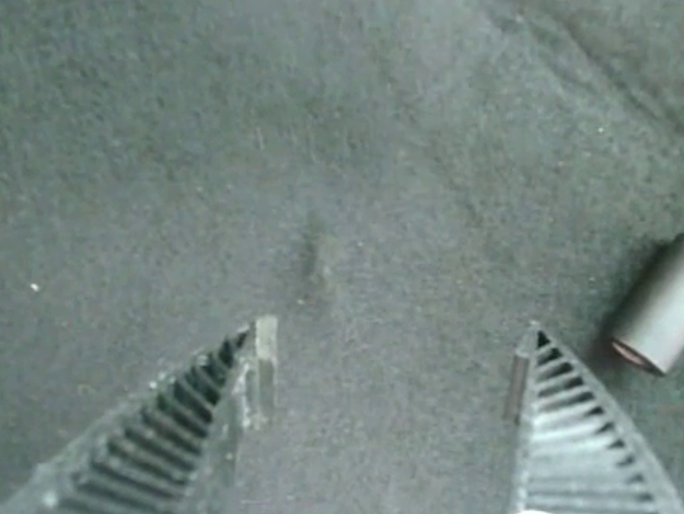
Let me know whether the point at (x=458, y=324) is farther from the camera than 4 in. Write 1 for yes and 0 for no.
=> 1
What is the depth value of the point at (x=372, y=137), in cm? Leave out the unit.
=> 16.7
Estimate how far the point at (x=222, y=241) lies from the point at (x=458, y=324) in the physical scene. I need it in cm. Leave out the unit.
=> 6.2
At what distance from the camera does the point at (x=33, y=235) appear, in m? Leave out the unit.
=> 0.159
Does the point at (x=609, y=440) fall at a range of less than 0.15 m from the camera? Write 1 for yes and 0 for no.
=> 1
